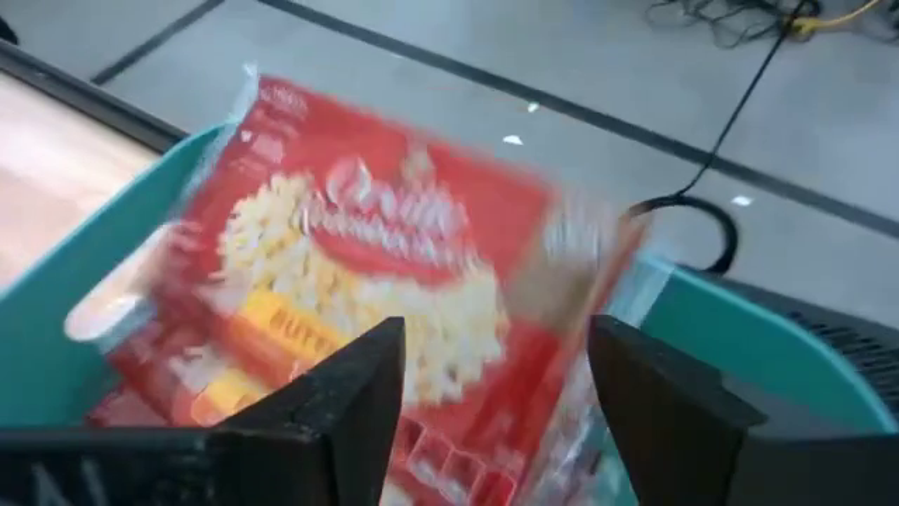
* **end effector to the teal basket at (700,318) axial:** 4 cm
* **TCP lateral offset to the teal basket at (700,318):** 7 cm to the right
